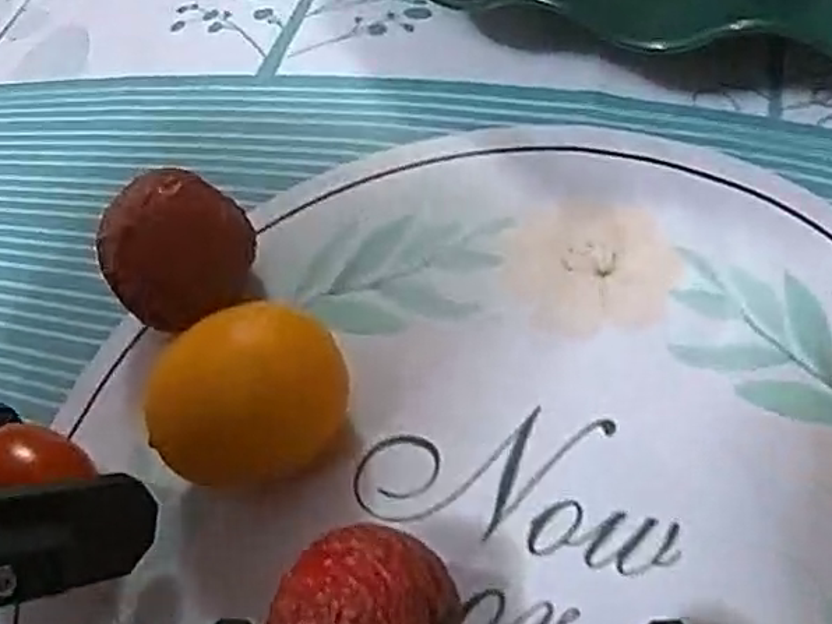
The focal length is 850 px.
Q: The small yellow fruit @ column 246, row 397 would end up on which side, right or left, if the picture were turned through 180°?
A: right
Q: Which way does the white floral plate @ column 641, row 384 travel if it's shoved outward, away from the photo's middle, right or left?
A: right
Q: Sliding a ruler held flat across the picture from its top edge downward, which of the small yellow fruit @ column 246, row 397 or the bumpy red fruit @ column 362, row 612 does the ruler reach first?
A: the small yellow fruit
